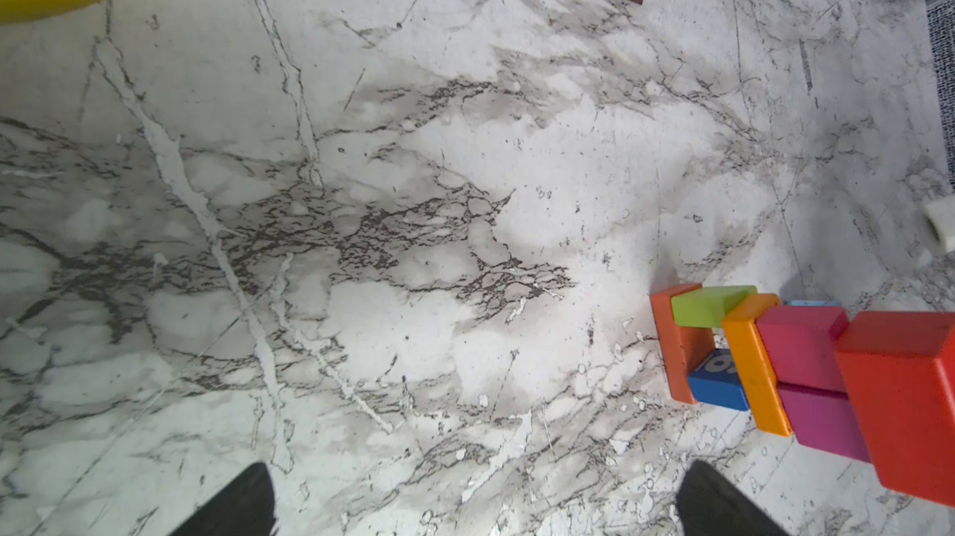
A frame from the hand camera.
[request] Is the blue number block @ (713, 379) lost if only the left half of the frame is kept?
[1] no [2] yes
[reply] [2] yes
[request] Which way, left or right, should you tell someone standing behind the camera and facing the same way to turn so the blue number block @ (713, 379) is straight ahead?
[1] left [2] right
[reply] [2] right
